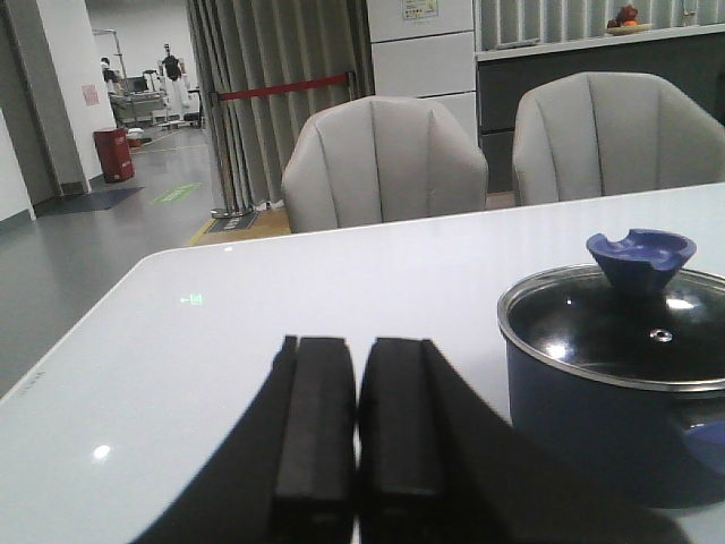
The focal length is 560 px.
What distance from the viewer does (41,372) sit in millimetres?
542

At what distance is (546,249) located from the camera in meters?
0.73

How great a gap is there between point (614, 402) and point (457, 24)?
2.83 meters

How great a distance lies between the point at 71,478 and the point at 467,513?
1.400 ft

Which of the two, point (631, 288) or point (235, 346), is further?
point (235, 346)

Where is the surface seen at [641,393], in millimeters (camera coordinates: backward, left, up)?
(-292, -144, -75)

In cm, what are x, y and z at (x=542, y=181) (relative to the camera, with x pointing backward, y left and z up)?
(-126.3, -40.4, 15.1)

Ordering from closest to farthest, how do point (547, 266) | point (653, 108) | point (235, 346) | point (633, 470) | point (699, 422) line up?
point (699, 422), point (633, 470), point (235, 346), point (547, 266), point (653, 108)

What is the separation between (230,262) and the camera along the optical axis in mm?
815

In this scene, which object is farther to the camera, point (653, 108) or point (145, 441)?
point (653, 108)

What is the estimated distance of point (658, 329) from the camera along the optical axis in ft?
1.06

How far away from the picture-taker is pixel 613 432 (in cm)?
30.9

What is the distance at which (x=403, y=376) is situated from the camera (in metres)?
0.10

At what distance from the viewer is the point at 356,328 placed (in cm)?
58.4

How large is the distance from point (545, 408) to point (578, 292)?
0.09 metres

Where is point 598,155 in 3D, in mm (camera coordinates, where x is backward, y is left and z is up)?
(-1339, -561, 222)

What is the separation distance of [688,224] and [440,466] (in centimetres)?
80.2

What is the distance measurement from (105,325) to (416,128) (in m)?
0.88

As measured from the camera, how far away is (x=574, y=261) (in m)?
0.68

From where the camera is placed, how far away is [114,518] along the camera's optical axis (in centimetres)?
36.8

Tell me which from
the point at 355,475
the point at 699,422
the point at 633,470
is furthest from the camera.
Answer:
the point at 633,470

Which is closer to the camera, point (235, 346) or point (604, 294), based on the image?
point (604, 294)

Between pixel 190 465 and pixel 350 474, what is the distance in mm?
372
